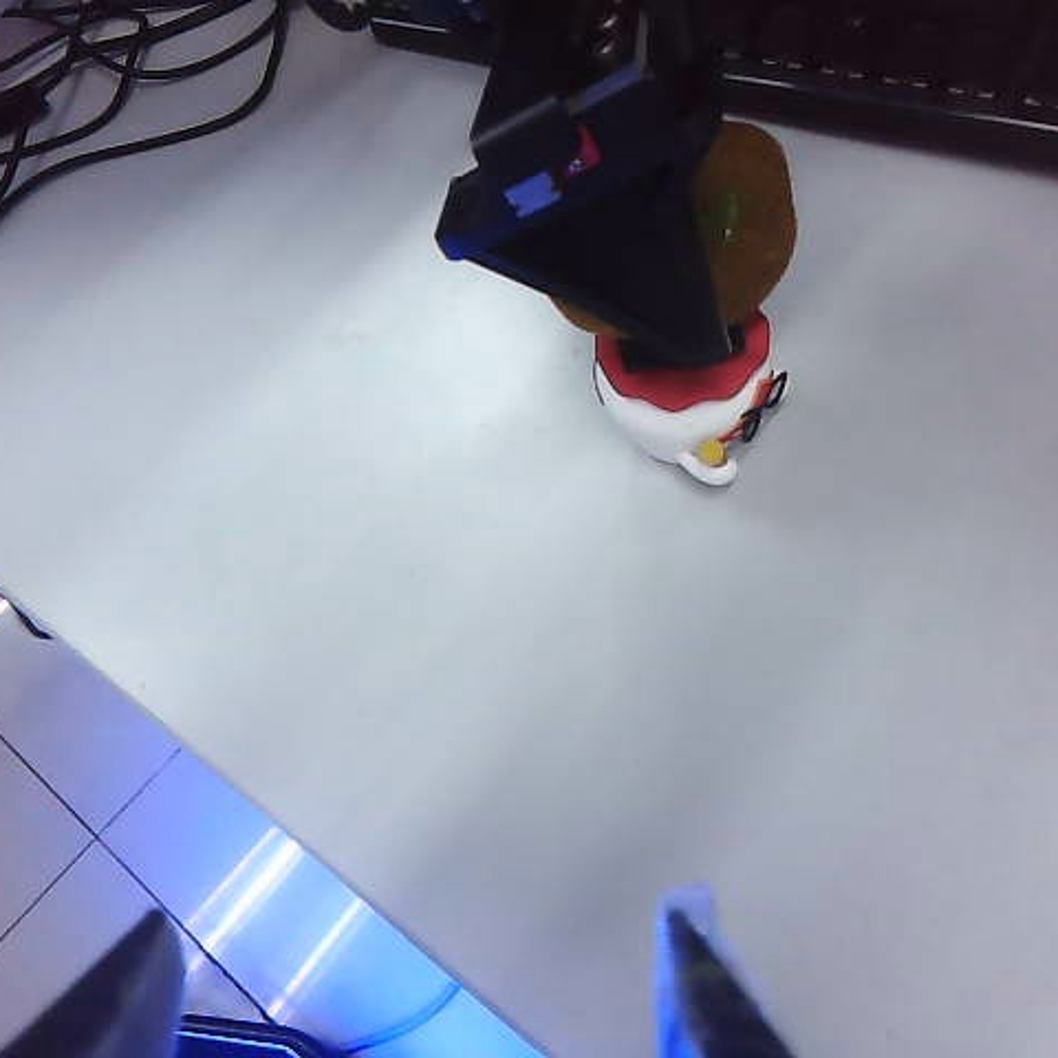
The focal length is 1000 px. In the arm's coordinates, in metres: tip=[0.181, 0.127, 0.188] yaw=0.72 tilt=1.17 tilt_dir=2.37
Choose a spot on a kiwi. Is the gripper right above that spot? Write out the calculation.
Kiwi: at (768, 203)
Going straight down, the gripper lands: below the image
Error right in the image ≈ 0.057 m
Error up in the image ≈ 0.188 m
Image right, in the arm's axes = (cos(yaw), sin(yaw)) = (cos(0.72), sin(0.72)) = (0.752, 0.659)
Image up, in the arm's axes = (-sin(yaw), cos(yaw)) = (-0.659, 0.752)
Move = error right · image right + error up · image up = 0.057 · (0.752, 0.659) + 0.188 · (-0.659, 0.752) = (-0.081, 0.179) m
New position = tip + move = (0.181, 0.127) + (-0.081, 0.179) = (0.100, 0.306) m
Distance to move = √((-0.081)² + 0.179²) = 0.196 m
Lined up (within 0.02 m)? 0.196 ≥ 0.02, so no
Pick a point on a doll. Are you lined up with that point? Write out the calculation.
Doll: at (686, 417)
Going straight down, the gripper lands: below the image
Error right in the image ≈ 0.035 m
Error up in the image ≈ 0.170 m
Image right, in the arm's axes = (cos(yaw), sin(yaw)) = (cos(0.72), sin(0.72)) = (0.752, 0.659)
Image up, in the arm's axes = (-sin(yaw), cos(yaw)) = (-0.659, 0.752)
Move = error right · image right + error up · image up = 0.035 · (0.752, 0.659) + 0.170 · (-0.659, 0.752) = (-0.086, 0.151) m
New position = tip + move = (0.181, 0.127) + (-0.086, 0.151) = (0.095, 0.278) m
Distance to move = √((-0.086)² + 0.151²) = 0.174 m
Lined up (within 0.02 m)? 0.174 ≥ 0.02, so no
